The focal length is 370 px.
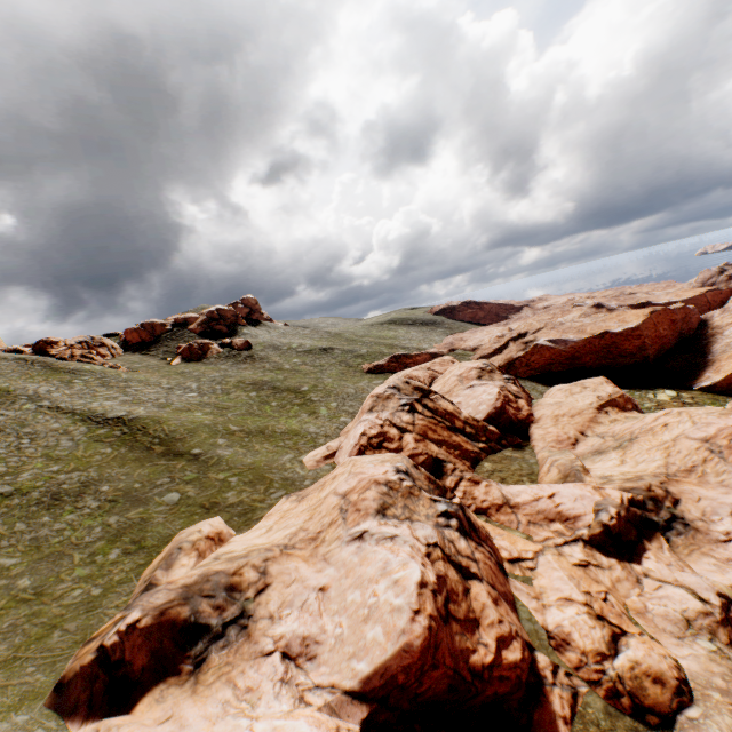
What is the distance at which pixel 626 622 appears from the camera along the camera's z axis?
18891mm

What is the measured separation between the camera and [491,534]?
25.0 meters

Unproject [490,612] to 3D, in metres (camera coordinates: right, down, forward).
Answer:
(5.49, 10.91, 16.20)

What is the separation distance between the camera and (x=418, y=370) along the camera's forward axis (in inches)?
2190

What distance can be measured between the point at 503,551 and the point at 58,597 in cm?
2560

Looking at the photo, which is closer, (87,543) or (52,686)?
(52,686)

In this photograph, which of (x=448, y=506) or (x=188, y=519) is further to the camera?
(x=188, y=519)

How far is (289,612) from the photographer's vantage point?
16516mm

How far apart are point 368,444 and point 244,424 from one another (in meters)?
16.9

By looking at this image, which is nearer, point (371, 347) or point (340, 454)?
point (340, 454)

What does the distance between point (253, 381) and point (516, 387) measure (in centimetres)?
3751

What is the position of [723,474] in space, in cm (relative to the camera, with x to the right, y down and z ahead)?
(2527, 764, 2588)

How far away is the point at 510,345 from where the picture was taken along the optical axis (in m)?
68.6

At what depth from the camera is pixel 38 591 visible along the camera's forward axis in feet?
64.9

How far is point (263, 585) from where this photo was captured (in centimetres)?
1834

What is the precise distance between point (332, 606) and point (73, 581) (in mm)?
15726

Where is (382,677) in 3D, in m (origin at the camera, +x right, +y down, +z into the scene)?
(0.59, 11.04, 12.97)

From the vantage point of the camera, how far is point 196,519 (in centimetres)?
2628

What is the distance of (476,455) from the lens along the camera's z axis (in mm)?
34906

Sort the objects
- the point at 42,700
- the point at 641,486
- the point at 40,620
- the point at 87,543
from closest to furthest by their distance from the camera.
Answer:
the point at 42,700 → the point at 40,620 → the point at 87,543 → the point at 641,486

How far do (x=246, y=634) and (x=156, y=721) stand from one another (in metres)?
3.79

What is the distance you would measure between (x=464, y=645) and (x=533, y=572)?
10170 millimetres

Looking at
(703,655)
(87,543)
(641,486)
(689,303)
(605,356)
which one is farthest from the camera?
(689,303)
